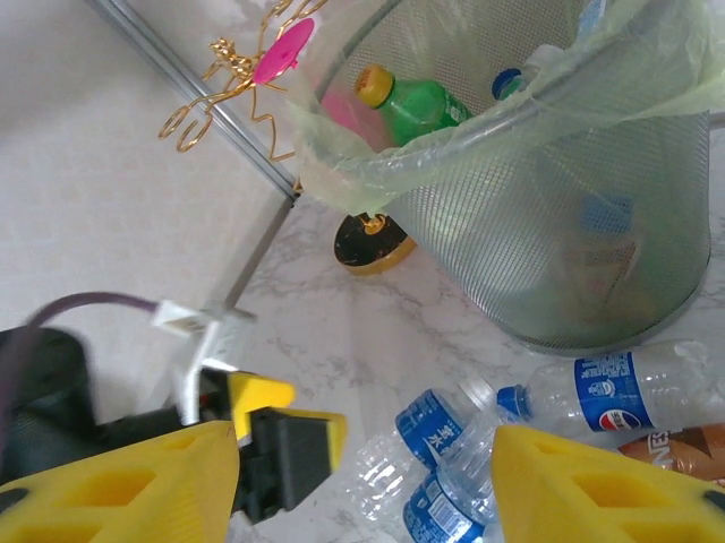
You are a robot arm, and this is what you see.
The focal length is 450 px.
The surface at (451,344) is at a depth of 19.4 inches.
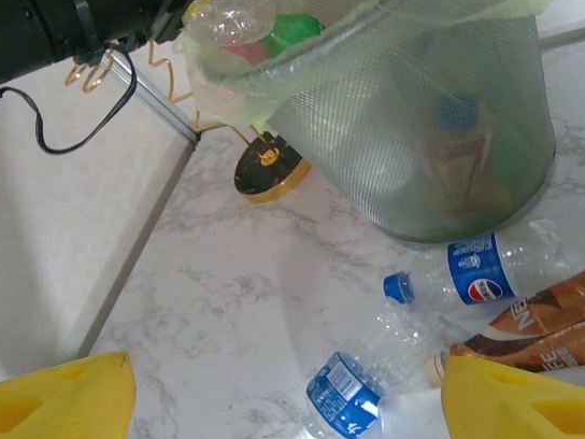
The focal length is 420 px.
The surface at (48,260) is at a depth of 29.4 inches.
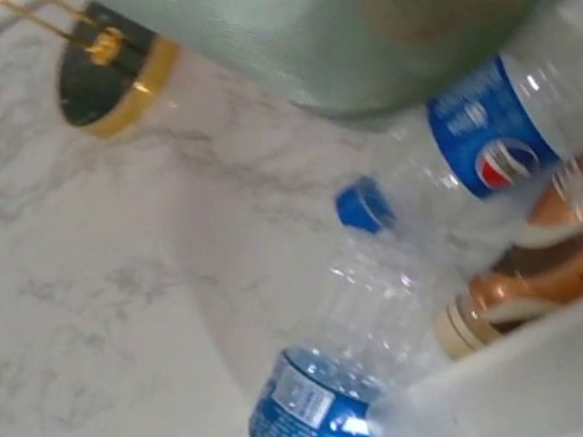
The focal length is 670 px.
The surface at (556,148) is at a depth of 11.3 inches.
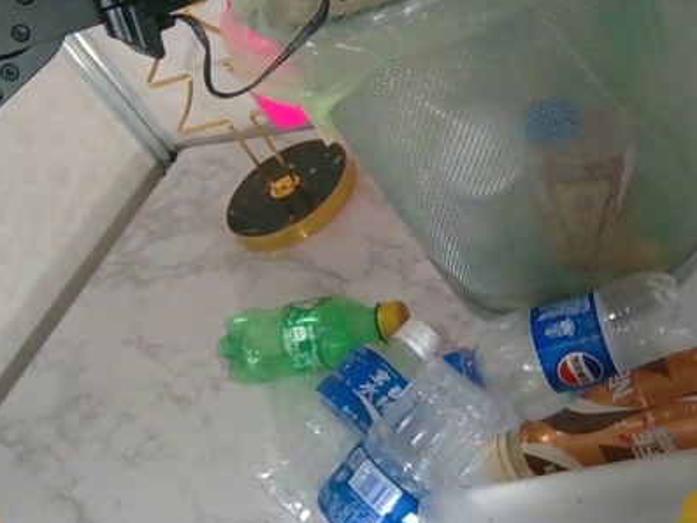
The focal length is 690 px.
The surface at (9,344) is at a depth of 33.7 inches.
